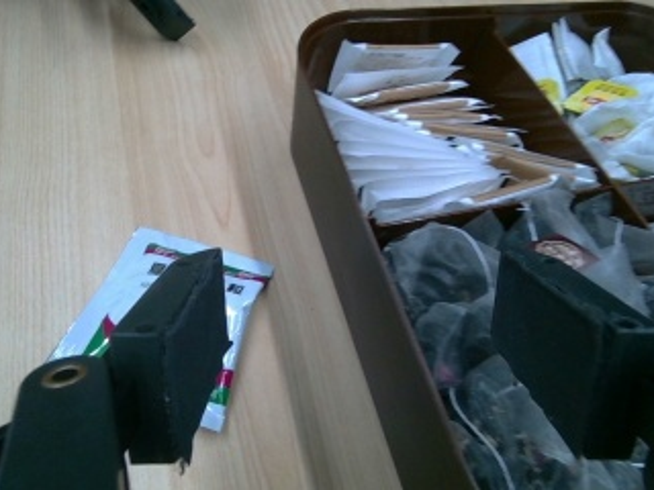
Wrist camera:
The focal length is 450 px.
**From the camera, how far is the dark brown four-compartment box @ <340, 235>? Give it in mm. Digits only.**
188

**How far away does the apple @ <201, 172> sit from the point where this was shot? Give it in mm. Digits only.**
not in frame

